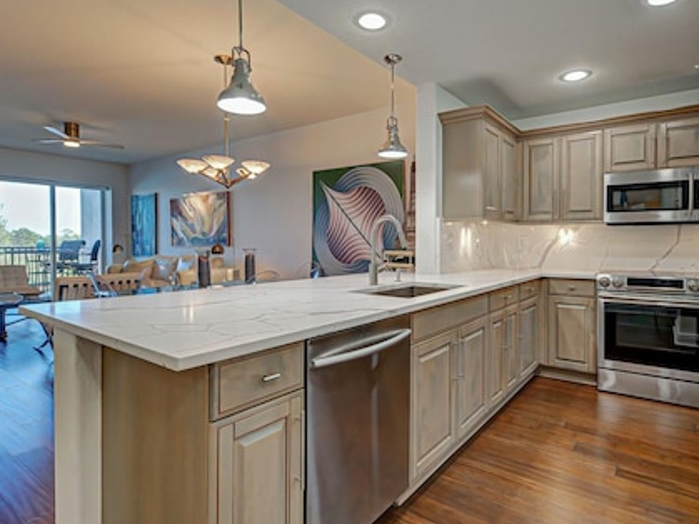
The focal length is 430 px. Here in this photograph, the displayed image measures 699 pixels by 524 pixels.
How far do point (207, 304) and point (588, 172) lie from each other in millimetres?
3247

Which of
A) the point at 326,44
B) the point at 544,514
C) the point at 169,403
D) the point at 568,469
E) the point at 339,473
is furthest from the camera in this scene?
the point at 326,44

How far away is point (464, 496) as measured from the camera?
74.8 inches

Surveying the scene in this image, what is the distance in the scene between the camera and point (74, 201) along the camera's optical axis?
868 cm

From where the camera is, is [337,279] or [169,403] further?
[337,279]

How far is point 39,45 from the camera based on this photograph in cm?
370

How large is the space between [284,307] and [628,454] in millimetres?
2006

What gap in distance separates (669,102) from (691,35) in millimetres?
1072

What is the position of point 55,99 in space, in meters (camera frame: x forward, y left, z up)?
(5.03, 3.20, 1.79)

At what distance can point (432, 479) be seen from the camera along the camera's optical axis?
2052 mm

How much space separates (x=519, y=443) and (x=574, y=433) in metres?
0.38

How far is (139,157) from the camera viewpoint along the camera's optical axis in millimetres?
8402

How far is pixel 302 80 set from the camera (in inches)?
167

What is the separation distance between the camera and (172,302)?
1.91 m

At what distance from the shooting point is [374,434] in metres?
1.60

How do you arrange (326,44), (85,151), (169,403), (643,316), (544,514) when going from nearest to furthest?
(169,403) < (544,514) < (643,316) < (326,44) < (85,151)

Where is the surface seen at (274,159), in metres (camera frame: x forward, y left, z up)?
(6.32, 1.05, 1.49)

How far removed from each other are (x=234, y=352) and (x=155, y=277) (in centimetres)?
557

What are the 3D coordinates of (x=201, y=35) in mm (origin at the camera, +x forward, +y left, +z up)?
(3349, 1100, 1708)

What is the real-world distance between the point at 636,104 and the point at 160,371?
4.17 m

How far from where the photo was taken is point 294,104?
500 centimetres

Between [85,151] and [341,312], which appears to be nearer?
[341,312]

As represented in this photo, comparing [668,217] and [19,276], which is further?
[19,276]
